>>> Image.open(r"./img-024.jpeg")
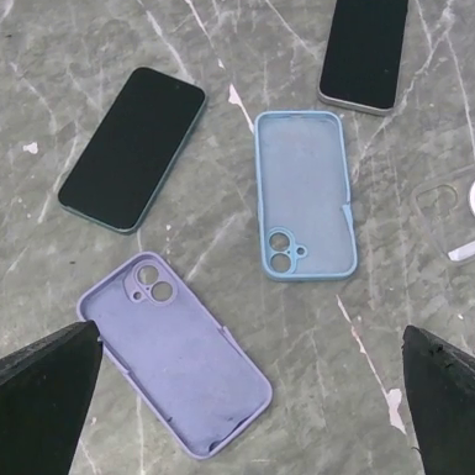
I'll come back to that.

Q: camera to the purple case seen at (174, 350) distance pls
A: 39.5cm
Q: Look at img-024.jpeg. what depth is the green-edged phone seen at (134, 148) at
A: 44.2cm
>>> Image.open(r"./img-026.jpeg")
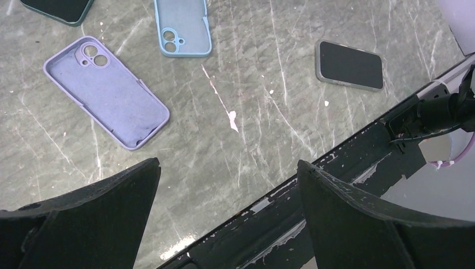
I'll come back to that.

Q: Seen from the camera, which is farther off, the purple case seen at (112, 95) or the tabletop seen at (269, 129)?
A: The tabletop
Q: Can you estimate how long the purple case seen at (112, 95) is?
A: 15.4cm
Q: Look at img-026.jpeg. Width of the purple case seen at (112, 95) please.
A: 7.7cm
